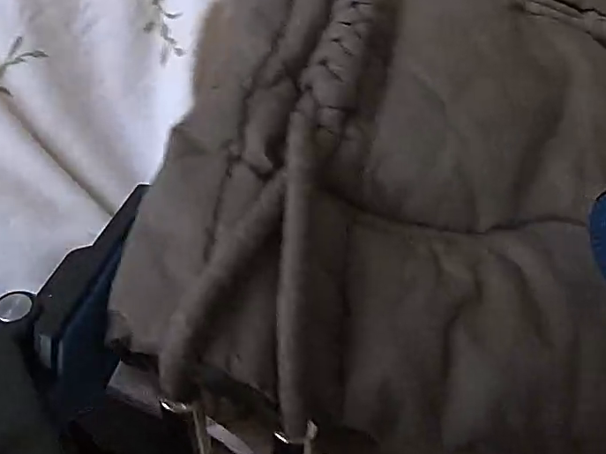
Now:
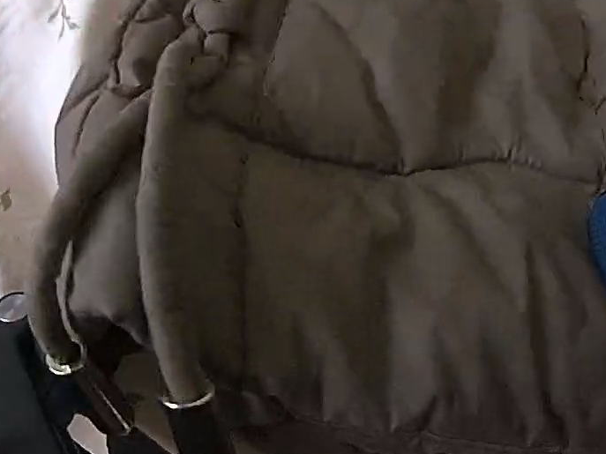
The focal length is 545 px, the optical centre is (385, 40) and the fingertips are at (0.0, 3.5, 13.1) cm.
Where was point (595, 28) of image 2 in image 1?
out of view
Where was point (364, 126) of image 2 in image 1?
[449, 193]
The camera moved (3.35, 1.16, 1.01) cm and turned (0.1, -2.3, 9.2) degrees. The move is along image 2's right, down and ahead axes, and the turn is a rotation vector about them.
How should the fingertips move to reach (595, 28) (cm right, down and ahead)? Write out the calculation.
Same point in image 1: out of view, so can't triangulate
Estimated depth: about 16.7 cm
Right of the camera: about 6.8 cm
Down from the camera: about -0.4 cm
From the fingertips = (right, down, depth) - fingertips = (6.8, -0.4, 16.7) - (0.0, 3.5, 13.1) = (6.8, -3.9, 3.6) cm
Between the fingers? no
